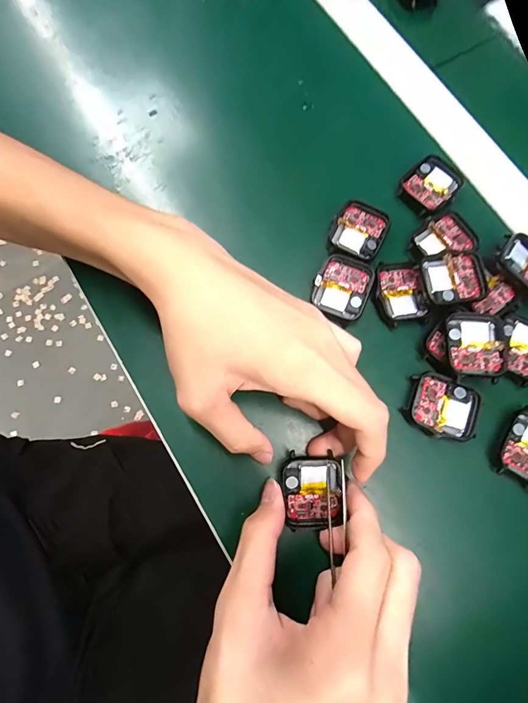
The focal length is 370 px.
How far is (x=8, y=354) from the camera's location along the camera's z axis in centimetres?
99.9

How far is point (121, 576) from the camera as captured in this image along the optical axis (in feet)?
1.162

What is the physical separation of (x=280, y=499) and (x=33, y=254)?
3.695 feet

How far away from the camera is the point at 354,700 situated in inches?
5.68

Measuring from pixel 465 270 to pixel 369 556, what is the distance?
193mm

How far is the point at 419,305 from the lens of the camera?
25.4 cm

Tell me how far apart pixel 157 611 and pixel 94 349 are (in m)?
0.795

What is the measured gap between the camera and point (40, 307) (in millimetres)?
1033

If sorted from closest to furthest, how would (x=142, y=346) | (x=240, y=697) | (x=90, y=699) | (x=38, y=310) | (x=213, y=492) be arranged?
(x=240, y=697)
(x=213, y=492)
(x=142, y=346)
(x=90, y=699)
(x=38, y=310)

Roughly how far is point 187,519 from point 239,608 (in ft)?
0.714

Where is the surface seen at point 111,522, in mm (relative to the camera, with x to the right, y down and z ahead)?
(-150, 169, 366)

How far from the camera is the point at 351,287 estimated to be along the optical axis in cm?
25.7

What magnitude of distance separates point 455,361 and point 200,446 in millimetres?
175

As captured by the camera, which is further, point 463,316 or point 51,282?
point 51,282

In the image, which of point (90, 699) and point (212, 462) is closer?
point (212, 462)

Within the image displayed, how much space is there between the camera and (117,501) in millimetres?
371

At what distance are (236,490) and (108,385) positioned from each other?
84.5cm

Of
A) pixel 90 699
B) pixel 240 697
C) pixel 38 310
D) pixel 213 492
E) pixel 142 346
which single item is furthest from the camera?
pixel 38 310

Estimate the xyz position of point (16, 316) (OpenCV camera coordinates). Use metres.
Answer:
(-0.681, -0.096, 1.018)

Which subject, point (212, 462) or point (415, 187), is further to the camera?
point (415, 187)

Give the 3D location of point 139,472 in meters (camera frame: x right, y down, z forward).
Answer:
(-0.128, 0.125, 0.380)

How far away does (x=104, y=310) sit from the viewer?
25.8 cm

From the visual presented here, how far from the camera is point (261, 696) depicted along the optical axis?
0.508ft
